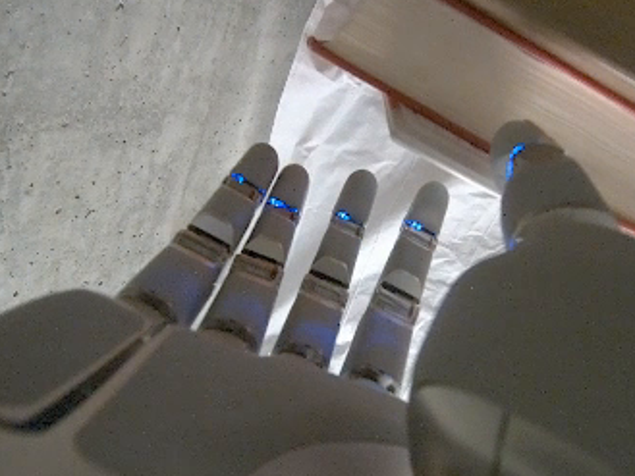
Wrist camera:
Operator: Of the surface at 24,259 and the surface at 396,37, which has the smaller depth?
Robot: surface at 396,37
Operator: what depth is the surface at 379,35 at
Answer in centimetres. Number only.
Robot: 15.7
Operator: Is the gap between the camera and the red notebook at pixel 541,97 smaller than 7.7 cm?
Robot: no
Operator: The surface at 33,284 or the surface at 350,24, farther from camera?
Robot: surface at 33,284
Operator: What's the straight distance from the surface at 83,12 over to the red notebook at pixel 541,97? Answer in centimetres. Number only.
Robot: 50.1
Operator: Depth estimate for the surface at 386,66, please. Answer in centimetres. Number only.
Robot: 16.0
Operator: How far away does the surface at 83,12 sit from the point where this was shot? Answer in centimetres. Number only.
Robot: 49.0
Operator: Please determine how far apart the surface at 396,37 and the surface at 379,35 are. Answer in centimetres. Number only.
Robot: 0.6
